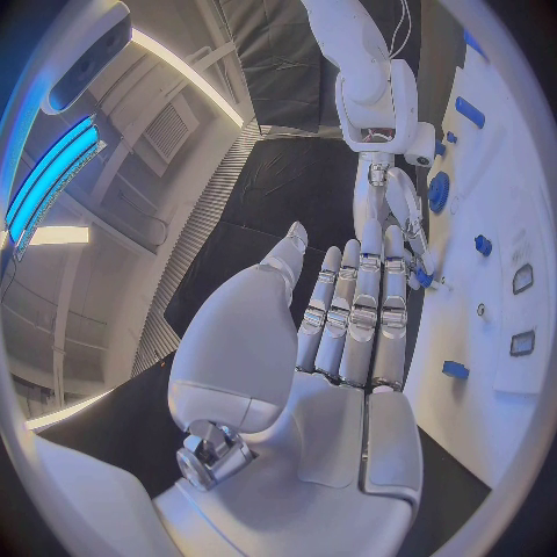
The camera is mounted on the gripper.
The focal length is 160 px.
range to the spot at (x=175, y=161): 1.42 metres.
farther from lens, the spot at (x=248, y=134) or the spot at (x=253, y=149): The spot at (x=248, y=134).
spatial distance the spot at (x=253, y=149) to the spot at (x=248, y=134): 0.45 metres.
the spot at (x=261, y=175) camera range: 1.09 metres.
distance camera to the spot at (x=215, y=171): 1.49 metres.
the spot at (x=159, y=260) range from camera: 1.38 metres.
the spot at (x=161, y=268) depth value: 1.38 metres.
